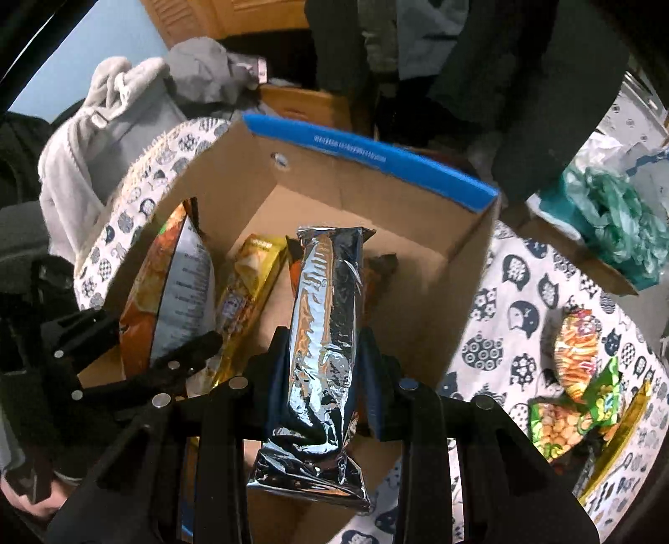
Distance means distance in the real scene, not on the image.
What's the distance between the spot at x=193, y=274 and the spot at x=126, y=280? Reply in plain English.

Best guess: 3.2in.

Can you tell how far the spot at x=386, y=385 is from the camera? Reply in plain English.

3.1in from the camera.

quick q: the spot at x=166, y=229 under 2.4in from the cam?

no

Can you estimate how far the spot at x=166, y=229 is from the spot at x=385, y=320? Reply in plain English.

About 7.5in, straight-line.

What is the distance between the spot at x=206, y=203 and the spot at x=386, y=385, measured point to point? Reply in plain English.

About 8.5in apart.

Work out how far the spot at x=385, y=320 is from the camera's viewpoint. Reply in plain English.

The camera is 8.9in from the spot at x=385, y=320.

